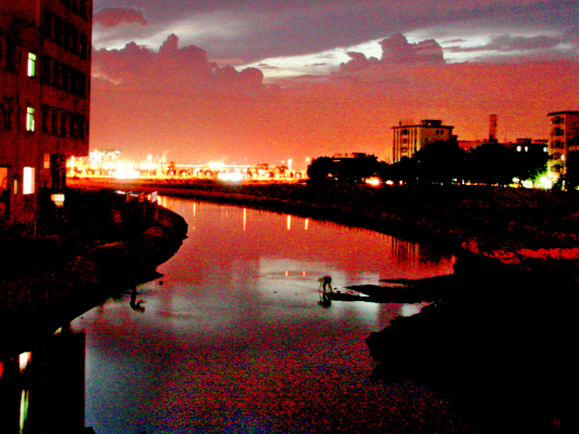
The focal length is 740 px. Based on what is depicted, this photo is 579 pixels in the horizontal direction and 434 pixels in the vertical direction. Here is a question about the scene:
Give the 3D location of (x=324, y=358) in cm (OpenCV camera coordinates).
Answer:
(135, 528, 2861)

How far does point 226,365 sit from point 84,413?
7238 millimetres

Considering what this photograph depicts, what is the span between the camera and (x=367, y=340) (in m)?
29.8

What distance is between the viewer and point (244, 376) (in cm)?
2654

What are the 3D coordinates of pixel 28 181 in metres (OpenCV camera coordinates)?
(-15.50, -2.24, 45.69)

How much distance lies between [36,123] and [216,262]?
61.1ft

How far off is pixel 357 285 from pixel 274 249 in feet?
84.3

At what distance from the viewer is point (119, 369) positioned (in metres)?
26.8

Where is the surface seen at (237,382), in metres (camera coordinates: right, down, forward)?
(-1.68, 5.47, 25.71)

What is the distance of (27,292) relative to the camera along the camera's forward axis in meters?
31.5

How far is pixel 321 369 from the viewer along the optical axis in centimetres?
2699

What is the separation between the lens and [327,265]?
197 feet

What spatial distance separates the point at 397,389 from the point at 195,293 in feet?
72.8

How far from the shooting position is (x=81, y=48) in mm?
59798

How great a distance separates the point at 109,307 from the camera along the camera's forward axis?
37.4 metres

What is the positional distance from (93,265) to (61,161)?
53.8ft

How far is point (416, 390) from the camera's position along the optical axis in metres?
23.4
